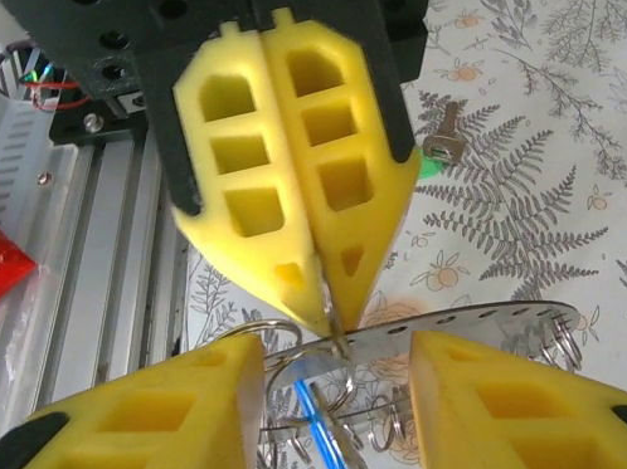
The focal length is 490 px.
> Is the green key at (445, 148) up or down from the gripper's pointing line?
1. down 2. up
1. down
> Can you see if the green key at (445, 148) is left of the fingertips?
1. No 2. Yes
1. No
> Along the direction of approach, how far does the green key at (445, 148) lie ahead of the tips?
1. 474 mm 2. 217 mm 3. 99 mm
2. 217 mm
